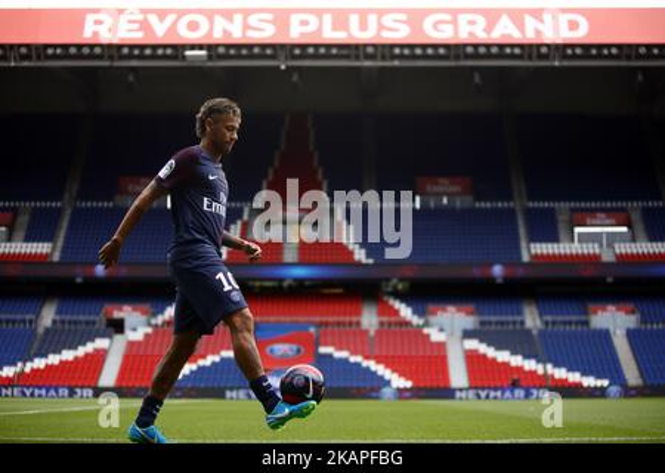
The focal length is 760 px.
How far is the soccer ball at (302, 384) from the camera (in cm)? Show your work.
Edge pixels: (279, 384), (325, 384)
Real span ≈ 31.2 cm
Apparent span = 325 - 279 = 46 px
Distance from the camera = focal length * real span / apparent span = 760 * 31.2 / 46 = 515.5 cm
